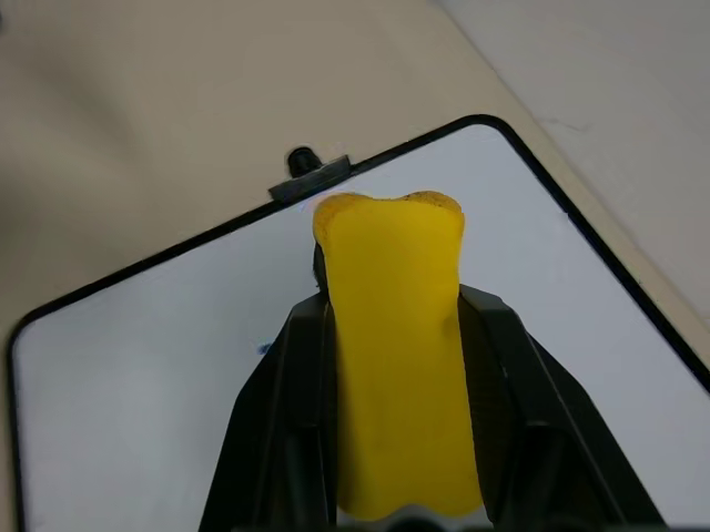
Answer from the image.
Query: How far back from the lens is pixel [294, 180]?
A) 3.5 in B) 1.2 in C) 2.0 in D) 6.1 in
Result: D) 6.1 in
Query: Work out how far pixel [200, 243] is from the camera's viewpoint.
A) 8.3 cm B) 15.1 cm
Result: B) 15.1 cm
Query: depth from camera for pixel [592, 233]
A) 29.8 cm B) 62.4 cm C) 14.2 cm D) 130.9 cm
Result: C) 14.2 cm
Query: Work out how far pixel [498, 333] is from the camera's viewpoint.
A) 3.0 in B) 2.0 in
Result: A) 3.0 in
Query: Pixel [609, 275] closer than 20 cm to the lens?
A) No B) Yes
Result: B) Yes
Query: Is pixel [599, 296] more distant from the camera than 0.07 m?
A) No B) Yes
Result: B) Yes
